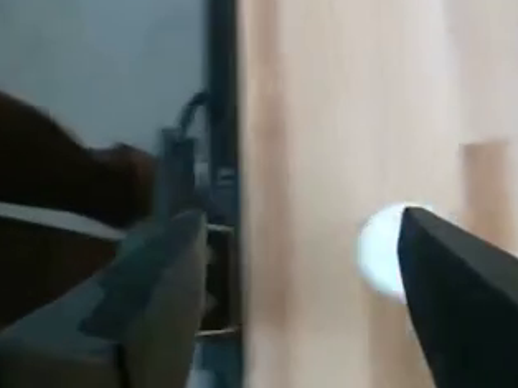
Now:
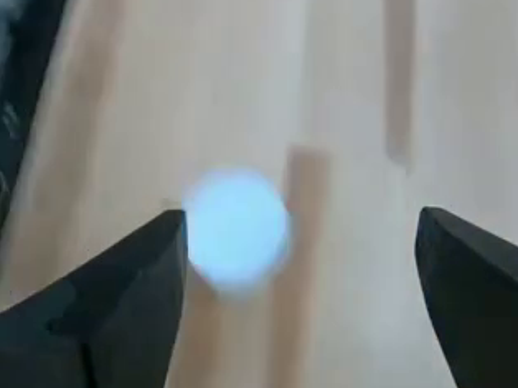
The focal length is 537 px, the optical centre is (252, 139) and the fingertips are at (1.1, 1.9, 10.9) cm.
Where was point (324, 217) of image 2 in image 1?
[509, 203]
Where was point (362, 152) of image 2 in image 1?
out of view
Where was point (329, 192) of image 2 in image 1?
[509, 178]
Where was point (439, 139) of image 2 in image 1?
out of view
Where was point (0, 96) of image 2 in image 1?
[212, 164]
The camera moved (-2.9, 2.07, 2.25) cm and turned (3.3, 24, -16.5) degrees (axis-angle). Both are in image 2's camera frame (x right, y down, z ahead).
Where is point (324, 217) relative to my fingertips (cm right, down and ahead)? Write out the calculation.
Same point in image 1: (509, 203)
Lens distortion: small
Corrected for the turn = (509, 203) rotated by (-3.3, -24, 16.5) degrees = (241, 261)
Parallax in x = 241 - 324 = -83 px
Pixels from centre = 241 - 252 = -11 px
Depth = (focal length * move right - pixels from centre * move ahead) / parallax = (537 * (-2.9) - (-11) * 2.25) / (-83) = (-1557.3 - (-24.75)) / (-83) = -1532.55 / (-83) = 18.5 cm
Right of the camera = (x - centre x) * depth / focal length = (324 - 252) * 18.5 / 537 = 2.5 cm
Down from the camera = (y - centre y) * depth / focal length = (217 - 139) * 18.5 / 537 = 2.7 cm
Offset = (right, down, depth) - fingertips = (2.5, 2.7, 18.5) - (1.1, 1.9, 10.9) = (1.4, 0.8, 7.6) cm
Is that point where the fingertips would close? no
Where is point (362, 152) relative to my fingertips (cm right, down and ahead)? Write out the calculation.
Same point in image 1: out of view, so can't triangulate
Depth by eye ~ 19.9 cm
Right of the camera = (x - centre x) * depth / focal length = (362 - 252) * 19.9 / 537 = 4.1 cm
Down from the camera = (y - centre y) * depth / focal length = (152 - 139) * 19.9 / 537 = 0.5 cm
Offset = (right, down, depth) - fingertips = (4.1, 0.5, 19.9) - (1.1, 1.9, 10.9) = (3.0, -1.4, 9.0) cm
Is that point where the fingertips would close? no
